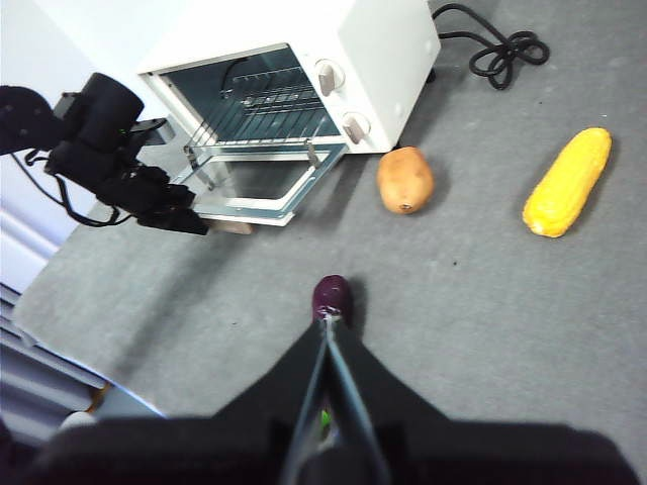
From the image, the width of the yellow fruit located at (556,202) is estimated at four centimetres.
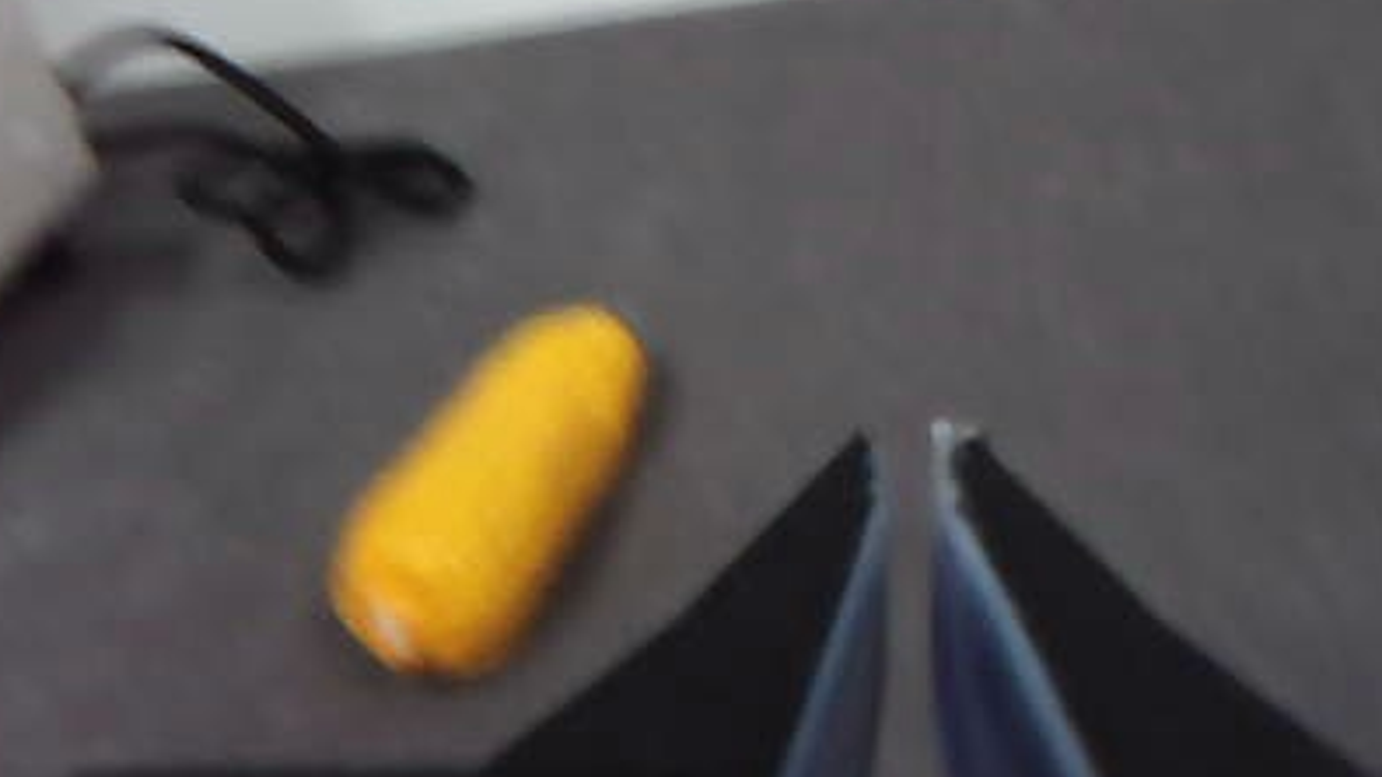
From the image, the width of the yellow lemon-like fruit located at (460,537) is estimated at five centimetres.
